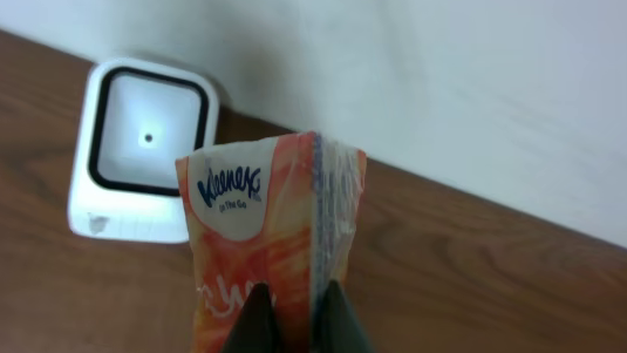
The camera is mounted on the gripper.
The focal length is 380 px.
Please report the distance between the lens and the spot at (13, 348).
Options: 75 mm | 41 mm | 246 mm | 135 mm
246 mm
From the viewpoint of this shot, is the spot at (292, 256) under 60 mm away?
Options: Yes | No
No
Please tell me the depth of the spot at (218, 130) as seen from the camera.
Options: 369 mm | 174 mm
369 mm
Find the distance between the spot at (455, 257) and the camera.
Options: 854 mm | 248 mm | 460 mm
460 mm
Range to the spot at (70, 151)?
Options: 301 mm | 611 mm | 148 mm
301 mm
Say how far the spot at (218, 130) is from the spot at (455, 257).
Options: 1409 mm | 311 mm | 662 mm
311 mm
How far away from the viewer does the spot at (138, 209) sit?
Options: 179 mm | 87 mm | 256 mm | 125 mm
256 mm
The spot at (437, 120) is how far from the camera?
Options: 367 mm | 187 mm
367 mm
